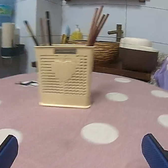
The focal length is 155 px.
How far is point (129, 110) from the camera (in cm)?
38.7
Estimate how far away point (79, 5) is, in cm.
125.5
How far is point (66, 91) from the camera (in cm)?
38.4
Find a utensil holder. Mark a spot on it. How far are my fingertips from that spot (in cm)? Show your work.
Where the fingertips would meet: pixel (80, 134), depth: about 12.9 cm
Utensil holder: pixel (65, 76), depth: about 36.9 cm
Ahead = object depth - fingertip depth = 36.9 - 12.9 = 24.0 cm
Right of the fingertips: about -3.6 cm
Down from the fingertips: about -7.3 cm
Distance = sqrt(ahead^2 + right^2 + down^2) = sqrt(24.0^2 + (-3.6)^2 + (-7.3)^2) = 25.3 cm
